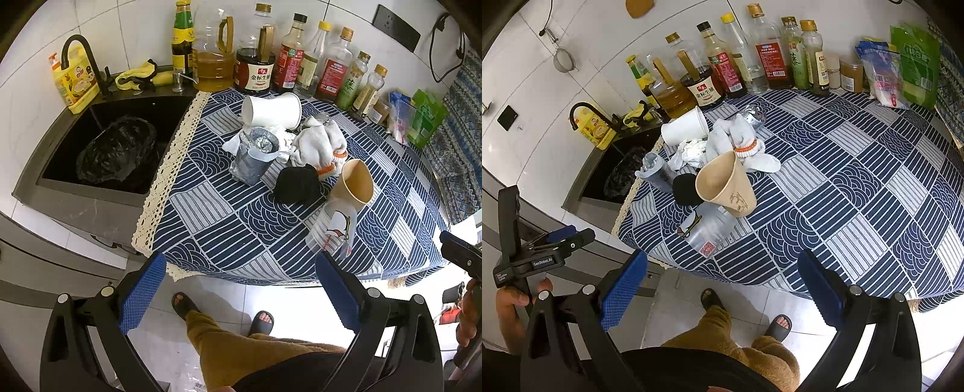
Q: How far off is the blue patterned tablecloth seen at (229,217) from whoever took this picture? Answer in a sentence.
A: The depth of the blue patterned tablecloth seen at (229,217) is 27.7 centimeters.
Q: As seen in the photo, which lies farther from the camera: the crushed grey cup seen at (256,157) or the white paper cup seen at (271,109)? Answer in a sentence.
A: Comparing the white paper cup seen at (271,109) and the crushed grey cup seen at (256,157), the more distant object is the white paper cup.
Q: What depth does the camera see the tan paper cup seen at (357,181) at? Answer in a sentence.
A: The depth of the tan paper cup seen at (357,181) is 25.9 centimeters.
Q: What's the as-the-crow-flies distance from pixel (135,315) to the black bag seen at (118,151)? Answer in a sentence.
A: The distance separating pixel (135,315) and the black bag seen at (118,151) is roughly 59.8 centimeters.
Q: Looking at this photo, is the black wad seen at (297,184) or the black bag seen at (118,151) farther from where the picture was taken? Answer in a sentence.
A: Depth comparison of the black wad seen at (297,184) and the black bag seen at (118,151): the farther is the black bag.
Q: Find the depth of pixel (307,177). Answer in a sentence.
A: The depth of pixel (307,177) is 26.6 centimeters.
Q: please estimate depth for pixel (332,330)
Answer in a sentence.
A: Measured from the camera, pixel (332,330) is 92.6 centimeters away.
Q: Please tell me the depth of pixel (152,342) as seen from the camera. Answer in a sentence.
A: Measured from the camera, pixel (152,342) is 79.7 centimeters away.
